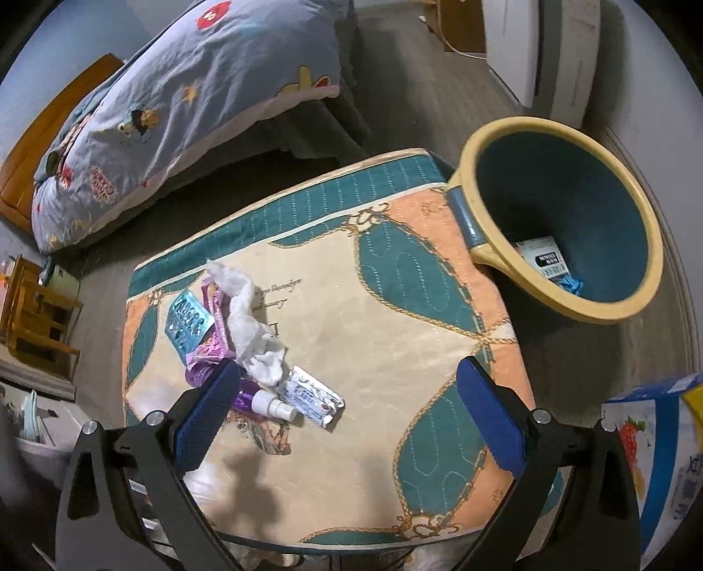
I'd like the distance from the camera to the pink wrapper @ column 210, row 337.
Roughly 262 mm.
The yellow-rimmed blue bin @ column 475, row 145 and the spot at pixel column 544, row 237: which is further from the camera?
The spot at pixel column 544, row 237.
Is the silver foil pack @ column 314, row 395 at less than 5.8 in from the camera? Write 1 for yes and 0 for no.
0
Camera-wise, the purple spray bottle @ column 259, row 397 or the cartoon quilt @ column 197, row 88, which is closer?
The purple spray bottle.
